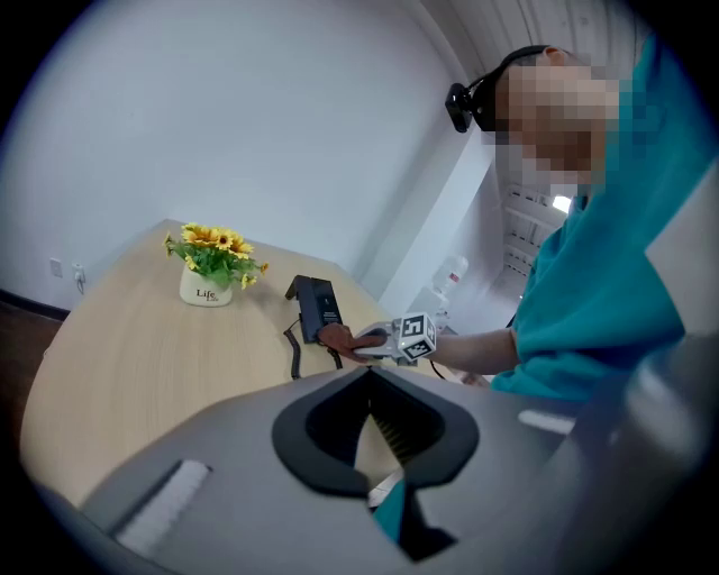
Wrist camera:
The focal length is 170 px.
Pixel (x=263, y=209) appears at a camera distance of 72.3cm.
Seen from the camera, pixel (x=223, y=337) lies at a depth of 27.3cm.
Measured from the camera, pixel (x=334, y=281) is 83.4cm away.
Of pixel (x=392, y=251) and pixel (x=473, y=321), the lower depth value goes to pixel (x=392, y=251).
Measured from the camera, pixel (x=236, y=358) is 25.5cm away.
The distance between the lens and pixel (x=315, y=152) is 69.7cm.
